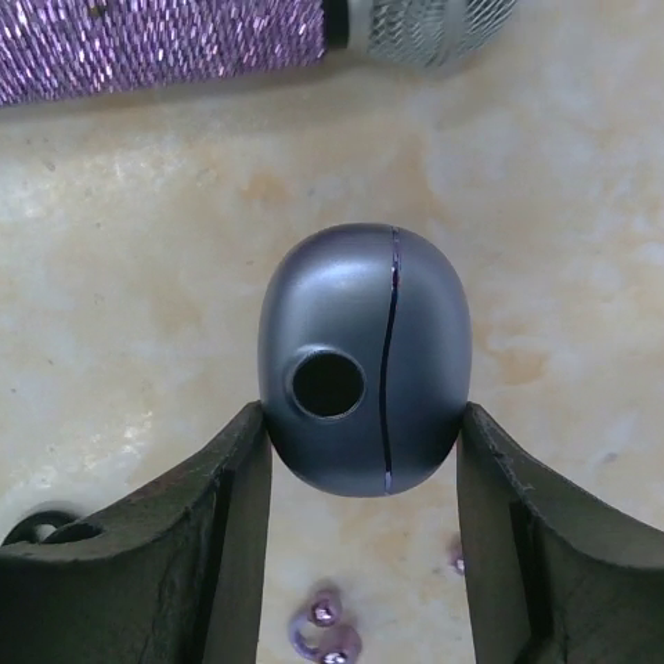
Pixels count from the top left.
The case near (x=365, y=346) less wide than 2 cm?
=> No.
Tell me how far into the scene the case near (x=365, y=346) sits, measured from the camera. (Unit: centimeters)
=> About 12.0 cm.
